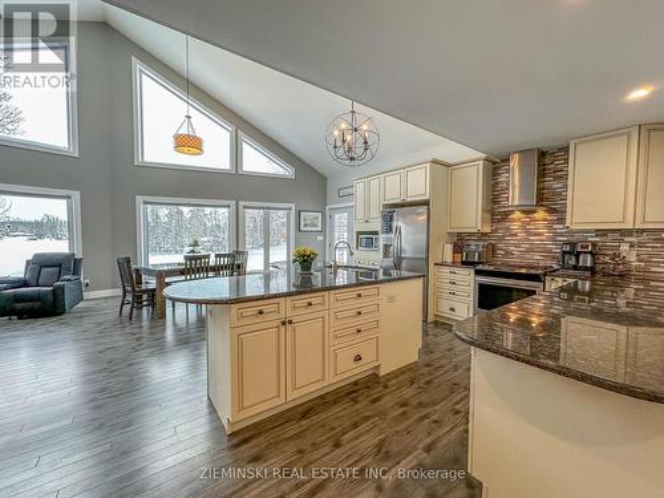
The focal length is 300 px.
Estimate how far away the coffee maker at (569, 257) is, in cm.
358.3
